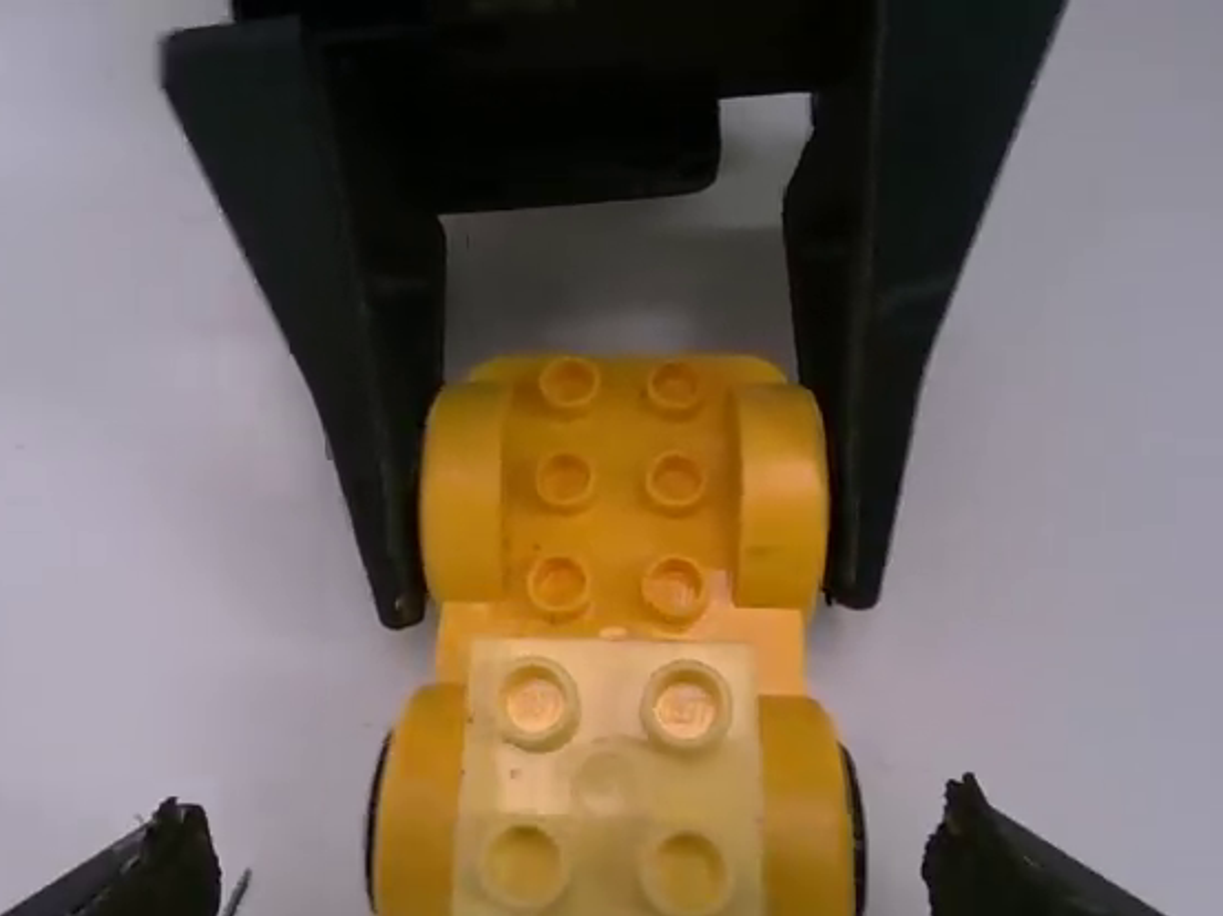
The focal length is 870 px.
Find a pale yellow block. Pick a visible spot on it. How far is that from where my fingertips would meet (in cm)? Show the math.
Where the fingertips would meet: pixel (560, 852), depth: about 9.5 cm
Pale yellow block: pixel (611, 852), depth: about 9.3 cm
Forward = object depth - fingertip depth = 9.3 - 9.5 = -0.2 cm
Right of the fingertips: about 0.5 cm
Down from the fingertips: about -0.1 cm
Total distance = sqrt(forward^2 + right^2 + down^2) = sqrt((-0.2)^2 + 0.5^2 + (-0.1)^2) = 0.5 cm
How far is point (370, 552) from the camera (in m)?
0.125
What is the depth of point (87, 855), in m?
0.134
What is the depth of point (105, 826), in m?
0.136
